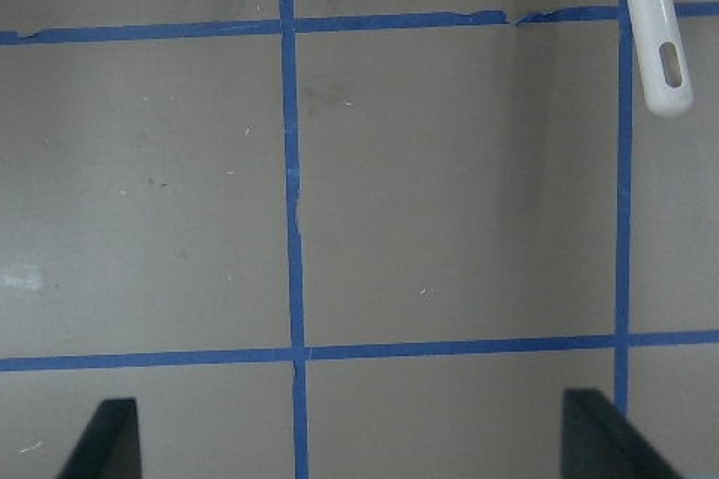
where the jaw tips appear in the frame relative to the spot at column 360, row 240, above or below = Below.
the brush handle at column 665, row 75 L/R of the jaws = Right.
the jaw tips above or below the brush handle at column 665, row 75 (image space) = Below.
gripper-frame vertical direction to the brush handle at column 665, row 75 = Up.
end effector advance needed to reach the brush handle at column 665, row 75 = 26.1 cm.
